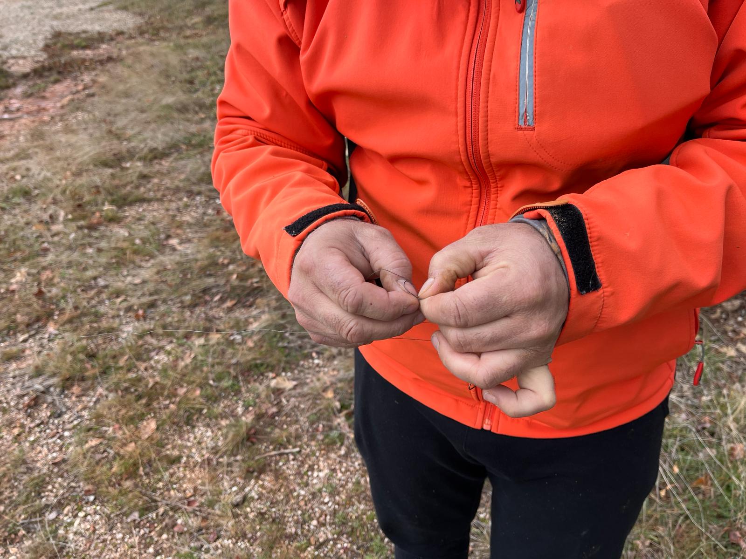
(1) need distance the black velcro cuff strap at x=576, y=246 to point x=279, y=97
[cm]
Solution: 33 cm
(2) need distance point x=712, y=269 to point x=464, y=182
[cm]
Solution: 21 cm
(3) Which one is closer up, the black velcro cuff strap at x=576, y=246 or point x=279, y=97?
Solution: The black velcro cuff strap at x=576, y=246
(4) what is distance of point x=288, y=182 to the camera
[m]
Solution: 0.61 m
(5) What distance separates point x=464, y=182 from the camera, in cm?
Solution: 57 cm
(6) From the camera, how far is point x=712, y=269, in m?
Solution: 0.49 m
